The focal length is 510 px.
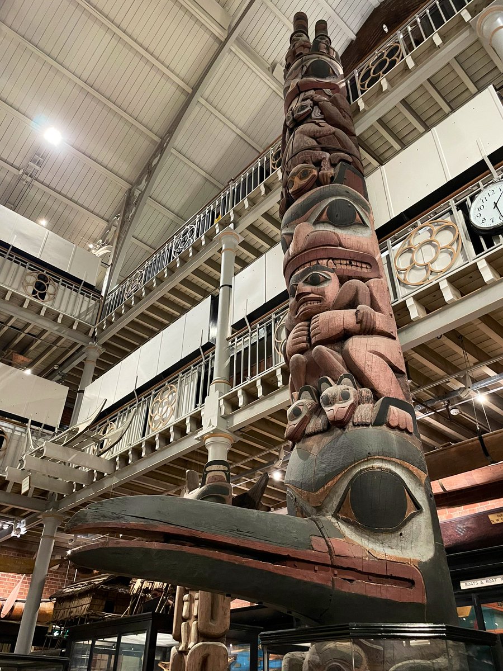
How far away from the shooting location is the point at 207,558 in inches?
65.5

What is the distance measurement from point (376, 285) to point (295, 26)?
551cm

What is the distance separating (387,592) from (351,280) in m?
1.84

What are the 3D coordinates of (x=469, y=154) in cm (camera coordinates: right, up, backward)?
(277, 231, -646)

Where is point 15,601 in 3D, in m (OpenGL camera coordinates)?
(-6.29, -7.11, -13.56)

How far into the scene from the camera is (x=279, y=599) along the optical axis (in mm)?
1804

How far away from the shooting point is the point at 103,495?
36.7 feet

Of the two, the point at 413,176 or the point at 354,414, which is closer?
the point at 354,414

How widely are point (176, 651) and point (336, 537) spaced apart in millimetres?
3441

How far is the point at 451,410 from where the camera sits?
726 centimetres

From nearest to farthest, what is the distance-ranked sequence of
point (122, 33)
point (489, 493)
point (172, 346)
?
point (489, 493) < point (172, 346) < point (122, 33)

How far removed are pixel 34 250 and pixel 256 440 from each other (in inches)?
365

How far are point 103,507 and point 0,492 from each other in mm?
10303

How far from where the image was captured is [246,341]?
8.36 metres

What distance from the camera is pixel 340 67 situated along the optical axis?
5.97 m

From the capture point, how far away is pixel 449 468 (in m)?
5.67

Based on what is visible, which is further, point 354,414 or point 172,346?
point 172,346

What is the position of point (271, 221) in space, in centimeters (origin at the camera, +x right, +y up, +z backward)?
(44, 248, -1103)

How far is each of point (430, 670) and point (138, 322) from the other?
1296 centimetres

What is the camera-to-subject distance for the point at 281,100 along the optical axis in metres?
14.7

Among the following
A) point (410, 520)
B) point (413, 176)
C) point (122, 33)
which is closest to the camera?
point (410, 520)

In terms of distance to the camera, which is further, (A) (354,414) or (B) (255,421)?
(B) (255,421)

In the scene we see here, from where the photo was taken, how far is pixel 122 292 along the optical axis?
14461mm
